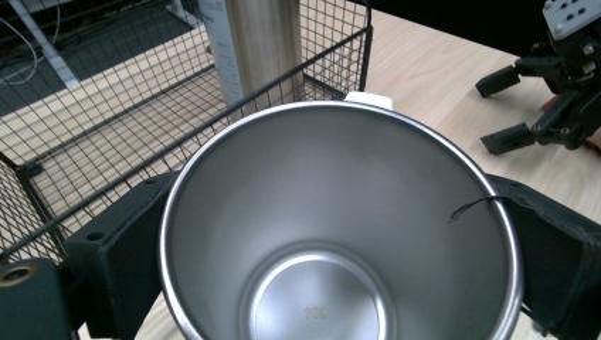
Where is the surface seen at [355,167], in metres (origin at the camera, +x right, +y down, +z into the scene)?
(0.019, -0.001, 0.106)

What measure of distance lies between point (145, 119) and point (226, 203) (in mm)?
325

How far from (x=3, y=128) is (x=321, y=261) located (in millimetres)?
449

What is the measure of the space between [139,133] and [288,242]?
30.4 cm

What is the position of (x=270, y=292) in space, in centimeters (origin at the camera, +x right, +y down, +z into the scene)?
(-1.1, 4.5, 11.4)

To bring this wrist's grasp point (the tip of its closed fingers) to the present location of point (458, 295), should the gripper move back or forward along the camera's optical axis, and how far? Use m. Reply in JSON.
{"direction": "back", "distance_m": 0.030}

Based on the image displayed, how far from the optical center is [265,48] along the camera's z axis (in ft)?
0.85

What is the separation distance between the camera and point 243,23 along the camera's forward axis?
9.54 inches

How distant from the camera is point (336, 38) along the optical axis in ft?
1.56

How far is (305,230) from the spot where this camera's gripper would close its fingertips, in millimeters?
19

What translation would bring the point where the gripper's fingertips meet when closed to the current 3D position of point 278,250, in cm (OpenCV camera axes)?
(-1.8, 2.3, 0.5)

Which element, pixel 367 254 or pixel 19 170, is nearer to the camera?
pixel 367 254

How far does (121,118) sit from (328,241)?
351 millimetres

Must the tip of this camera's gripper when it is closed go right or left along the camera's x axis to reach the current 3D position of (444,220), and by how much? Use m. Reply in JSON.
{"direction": "right", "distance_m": 0.034}

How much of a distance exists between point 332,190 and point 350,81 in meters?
0.31

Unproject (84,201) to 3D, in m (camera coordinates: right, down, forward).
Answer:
(-0.121, 0.018, 0.171)

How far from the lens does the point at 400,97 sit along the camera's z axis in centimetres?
37.9

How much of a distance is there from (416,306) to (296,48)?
248 millimetres

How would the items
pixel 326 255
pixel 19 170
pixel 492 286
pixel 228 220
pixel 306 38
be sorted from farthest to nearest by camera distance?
1. pixel 306 38
2. pixel 19 170
3. pixel 326 255
4. pixel 228 220
5. pixel 492 286

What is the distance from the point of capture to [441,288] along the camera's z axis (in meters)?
0.09

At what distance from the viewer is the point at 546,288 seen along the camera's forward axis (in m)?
0.07

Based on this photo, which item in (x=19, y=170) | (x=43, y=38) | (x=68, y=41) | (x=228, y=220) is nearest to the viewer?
(x=228, y=220)

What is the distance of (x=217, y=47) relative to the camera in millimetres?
269

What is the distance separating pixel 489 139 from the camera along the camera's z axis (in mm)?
300

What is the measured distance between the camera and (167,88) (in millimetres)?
399

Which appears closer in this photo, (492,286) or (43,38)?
(492,286)
